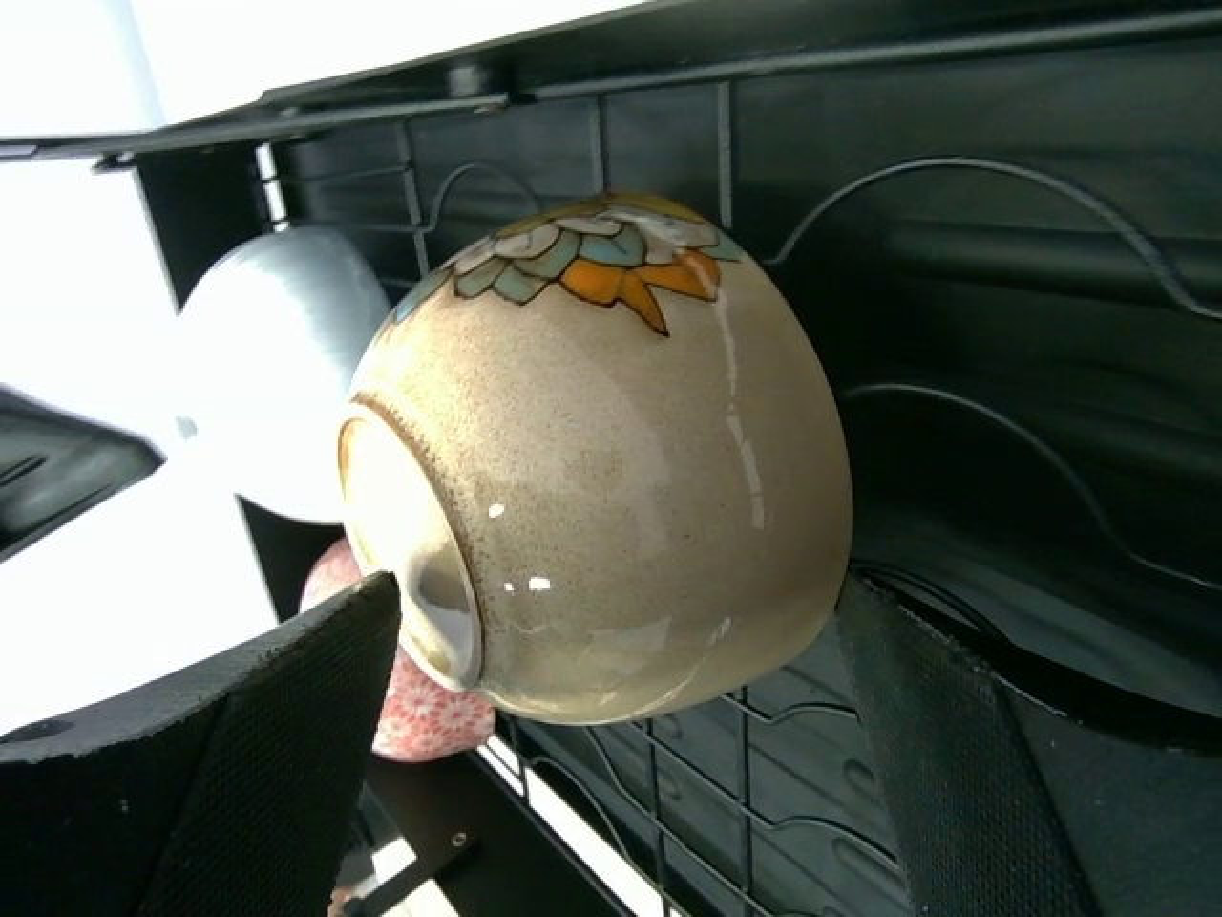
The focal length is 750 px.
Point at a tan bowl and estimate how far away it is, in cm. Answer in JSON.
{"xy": [631, 478], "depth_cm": 10.9}
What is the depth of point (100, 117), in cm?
60.4
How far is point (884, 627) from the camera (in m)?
0.119
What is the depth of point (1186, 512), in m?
0.121
